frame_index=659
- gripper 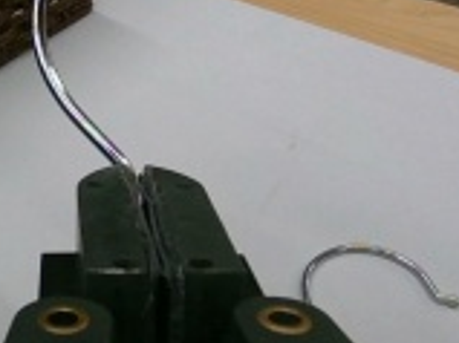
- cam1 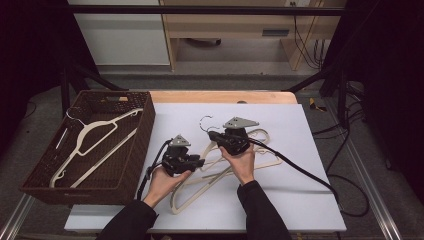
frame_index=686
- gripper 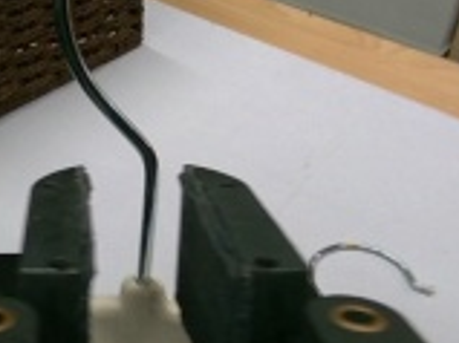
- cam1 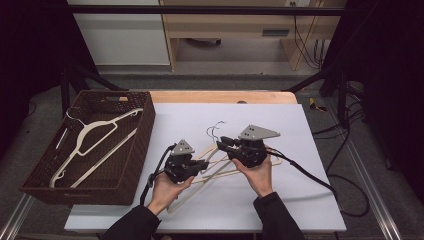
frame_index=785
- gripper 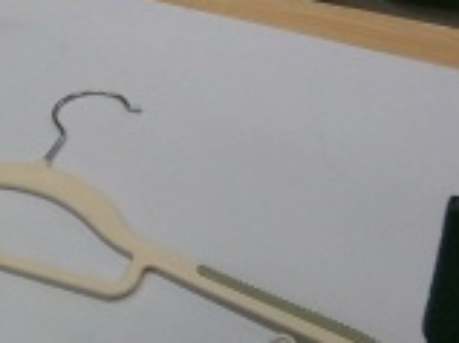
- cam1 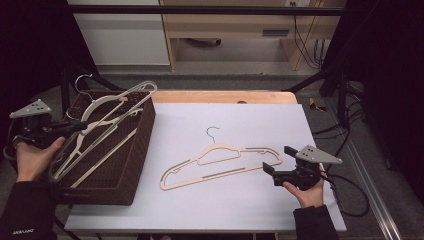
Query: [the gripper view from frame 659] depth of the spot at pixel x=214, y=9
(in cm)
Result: roughly 39.4 cm
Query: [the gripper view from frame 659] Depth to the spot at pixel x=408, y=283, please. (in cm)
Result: roughly 25.3 cm
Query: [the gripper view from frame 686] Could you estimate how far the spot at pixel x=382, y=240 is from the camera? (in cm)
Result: roughly 33.2 cm
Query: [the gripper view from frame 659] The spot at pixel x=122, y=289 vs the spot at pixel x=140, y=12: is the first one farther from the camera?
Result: no
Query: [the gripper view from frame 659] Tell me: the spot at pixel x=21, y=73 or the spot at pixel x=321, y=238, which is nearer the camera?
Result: the spot at pixel x=321, y=238
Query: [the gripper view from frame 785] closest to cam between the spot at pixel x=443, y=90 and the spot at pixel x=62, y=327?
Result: the spot at pixel x=62, y=327
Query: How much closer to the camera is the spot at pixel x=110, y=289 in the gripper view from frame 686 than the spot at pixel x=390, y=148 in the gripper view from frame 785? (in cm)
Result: 6.7 cm
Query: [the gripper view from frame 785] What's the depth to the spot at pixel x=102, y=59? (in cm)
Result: roughly 42.5 cm
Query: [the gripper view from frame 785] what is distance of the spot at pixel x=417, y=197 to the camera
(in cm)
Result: roughly 33.0 cm
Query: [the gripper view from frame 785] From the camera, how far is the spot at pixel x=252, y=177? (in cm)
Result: roughly 33.5 cm
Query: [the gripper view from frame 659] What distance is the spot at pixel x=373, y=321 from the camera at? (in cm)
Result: roughly 24.0 cm
